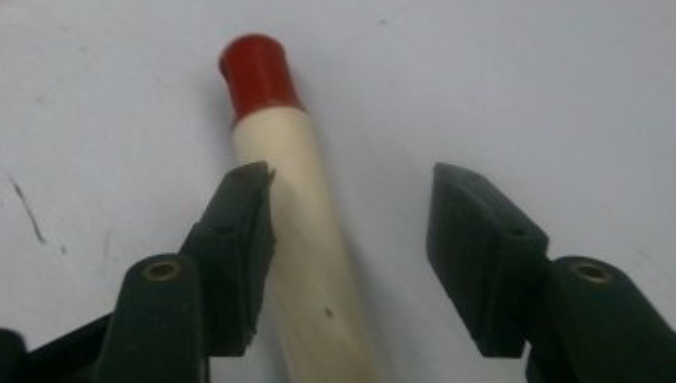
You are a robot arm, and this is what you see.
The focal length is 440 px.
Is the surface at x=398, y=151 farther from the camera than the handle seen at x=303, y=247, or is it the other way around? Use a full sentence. Of the surface at x=398, y=151 and the handle seen at x=303, y=247, the camera is farther from the surface at x=398, y=151.
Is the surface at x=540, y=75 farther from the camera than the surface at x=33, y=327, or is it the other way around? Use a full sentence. Of the surface at x=540, y=75 and the surface at x=33, y=327, the camera is farther from the surface at x=540, y=75.
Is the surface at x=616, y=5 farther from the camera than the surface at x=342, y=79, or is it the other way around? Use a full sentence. Of the surface at x=616, y=5 and the surface at x=342, y=79, the camera is farther from the surface at x=616, y=5.
